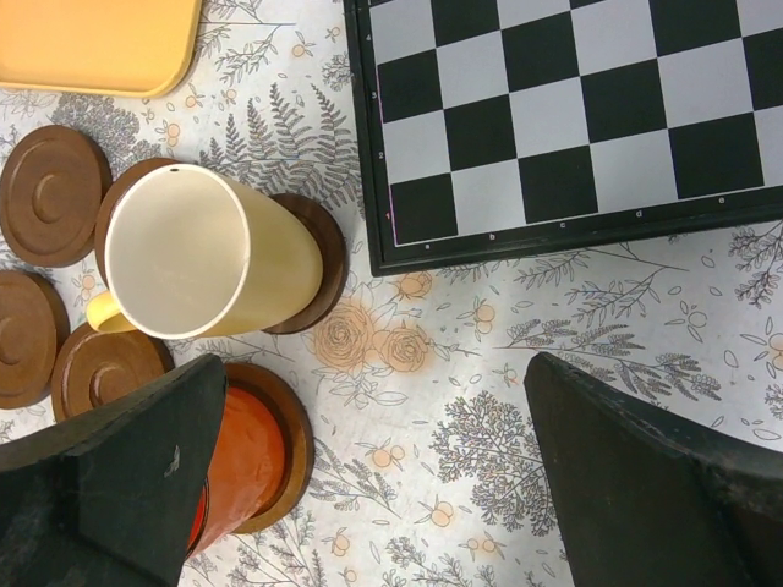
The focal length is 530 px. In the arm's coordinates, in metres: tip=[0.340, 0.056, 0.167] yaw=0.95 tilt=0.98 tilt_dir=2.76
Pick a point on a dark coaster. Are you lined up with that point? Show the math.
Dark coaster: at (54, 182)
Spot straight below the gripper: (474, 347)
Gap right in the image ≈ -0.320 m
Gap up in the image ≈ 0.125 m
Image right, in the arm's axes = (cos(yaw), sin(yaw)) = (cos(0.95), sin(0.95)) = (0.582, 0.813)
Image up, in the arm's axes = (-sin(yaw), cos(yaw)) = (-0.813, 0.582)
Move = gap right × image right + gap up × image up = -0.320 × (0.582, 0.813) + 0.125 × (-0.813, 0.582) = (-0.288, -0.187) m
Target = tip + move = (0.340, 0.056) + (-0.288, -0.187) = (0.052, -0.131) m
Length of the move = √((-0.288)² + (-0.187)²) = 0.343 m
Lined up (within 0.02 m)? 0.343 ≥ 0.02, so no
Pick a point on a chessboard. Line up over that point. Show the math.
Chessboard: at (580, 122)
Spot straight below the gripper: (474, 347)
Gap right in the image ≈ 0.060 m
Gap up in the image ≈ 0.114 m
Image right, in the arm's axes = (cos(yaw), sin(yaw)) = (cos(0.95), sin(0.95)) = (0.582, 0.813)
Image up, in the arm's axes = (-sin(yaw), cos(yaw)) = (-0.813, 0.582)
Move = gap right × image right + gap up × image up = 0.060 × (0.582, 0.813) + 0.114 × (-0.813, 0.582) = (-0.058, 0.115) m
Target = tip + move = (0.340, 0.056) + (-0.058, 0.115) = (0.282, 0.171) m
Length of the move = √((-0.058)² + 0.115²) = 0.129 m
Lined up before the move (within 0.02 m)? 0.129 ≥ 0.02, so no
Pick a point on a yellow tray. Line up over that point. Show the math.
Yellow tray: at (69, 45)
Spot straight below the gripper: (474, 347)
Gap right in the image ≈ -0.310 m
Gap up in the image ≈ 0.234 m
Image right, in the arm's axes = (cos(yaw), sin(yaw)) = (cos(0.95), sin(0.95)) = (0.582, 0.813)
Image up, in the arm's axes = (-sin(yaw), cos(yaw)) = (-0.813, 0.582)
Move = gap right × image right + gap up × image up = -0.310 × (0.582, 0.813) + 0.234 × (-0.813, 0.582) = (-0.371, -0.116) m
Target = tip + move = (0.340, 0.056) + (-0.371, -0.116) = (-0.031, -0.060) m
Length of the move = √((-0.371)² + (-0.116)²) = 0.389 m
Lined up before the move (within 0.02 m)? 0.389 ≥ 0.02, so no
